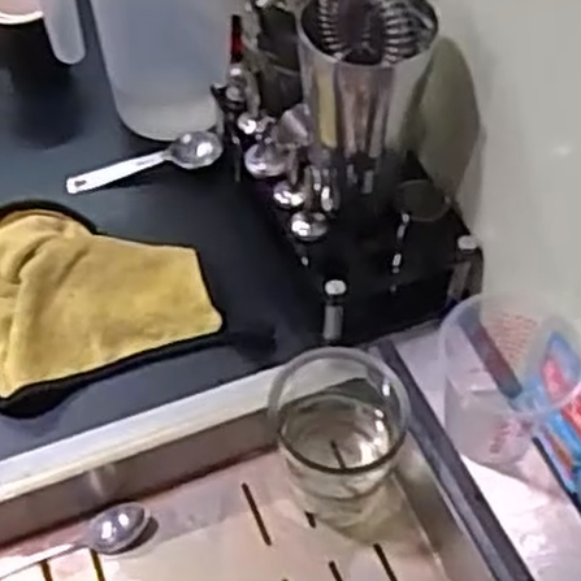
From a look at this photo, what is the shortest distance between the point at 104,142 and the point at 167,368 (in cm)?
24.1

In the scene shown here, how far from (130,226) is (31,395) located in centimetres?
18.9

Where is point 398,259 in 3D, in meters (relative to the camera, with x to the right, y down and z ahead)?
(0.079, -0.024, 0.706)

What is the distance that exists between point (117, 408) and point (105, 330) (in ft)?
0.19

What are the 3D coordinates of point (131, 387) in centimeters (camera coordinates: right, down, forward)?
(-11.6, 7.1, 68.2)

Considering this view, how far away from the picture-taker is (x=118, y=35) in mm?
749

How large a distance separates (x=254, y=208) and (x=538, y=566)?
35.0 cm

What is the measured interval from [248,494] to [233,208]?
243mm

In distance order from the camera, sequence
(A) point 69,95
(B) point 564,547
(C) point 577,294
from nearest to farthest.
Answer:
(B) point 564,547, (C) point 577,294, (A) point 69,95

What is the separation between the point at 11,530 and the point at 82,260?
20.2 cm

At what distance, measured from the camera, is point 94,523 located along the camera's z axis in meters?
0.66

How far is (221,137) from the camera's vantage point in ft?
2.62

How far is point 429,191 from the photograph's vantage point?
2.227ft

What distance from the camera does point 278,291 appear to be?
799 millimetres

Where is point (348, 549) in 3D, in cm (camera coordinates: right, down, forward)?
(3.9, 17.8, 66.6)

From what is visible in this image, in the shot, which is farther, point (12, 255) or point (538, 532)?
point (12, 255)

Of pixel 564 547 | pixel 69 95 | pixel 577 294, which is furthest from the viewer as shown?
pixel 69 95

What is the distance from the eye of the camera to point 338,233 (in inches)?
26.81

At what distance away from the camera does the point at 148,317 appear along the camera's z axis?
693mm

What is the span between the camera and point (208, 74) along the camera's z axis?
796mm

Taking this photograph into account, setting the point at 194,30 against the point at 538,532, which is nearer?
the point at 538,532

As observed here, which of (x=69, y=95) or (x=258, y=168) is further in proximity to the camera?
(x=69, y=95)

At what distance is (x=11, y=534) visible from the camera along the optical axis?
0.65 meters
